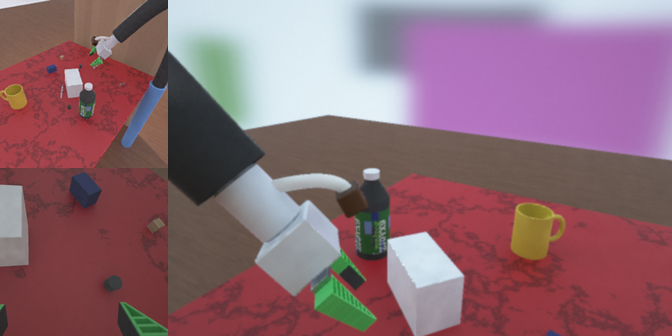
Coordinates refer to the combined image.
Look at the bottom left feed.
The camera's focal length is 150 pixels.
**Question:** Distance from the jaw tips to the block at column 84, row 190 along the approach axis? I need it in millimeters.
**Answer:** ~194 mm

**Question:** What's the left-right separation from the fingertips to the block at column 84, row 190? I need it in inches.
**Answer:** Right: 1.3 in

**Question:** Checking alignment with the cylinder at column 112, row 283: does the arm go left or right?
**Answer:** Right

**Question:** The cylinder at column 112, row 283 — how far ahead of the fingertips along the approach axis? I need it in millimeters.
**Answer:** ~109 mm

